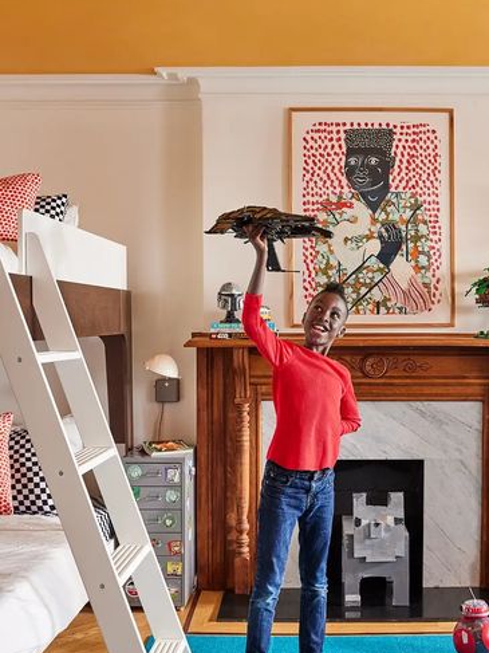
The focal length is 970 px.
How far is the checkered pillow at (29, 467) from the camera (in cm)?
425.8
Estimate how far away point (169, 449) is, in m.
4.711
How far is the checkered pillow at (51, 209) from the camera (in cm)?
439.5
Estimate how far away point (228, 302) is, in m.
4.602
